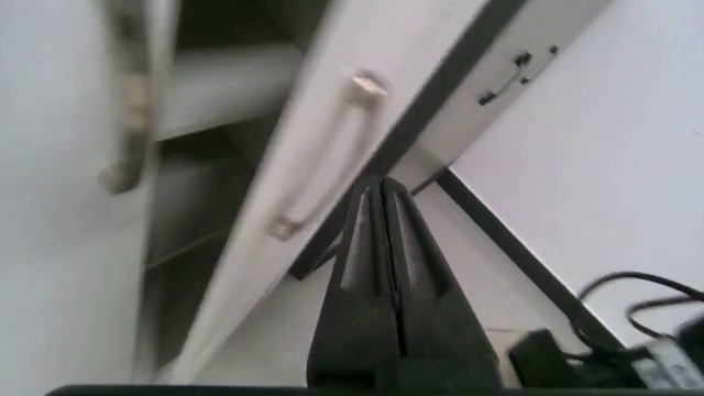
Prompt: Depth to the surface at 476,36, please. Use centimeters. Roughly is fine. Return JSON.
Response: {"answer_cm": 34}

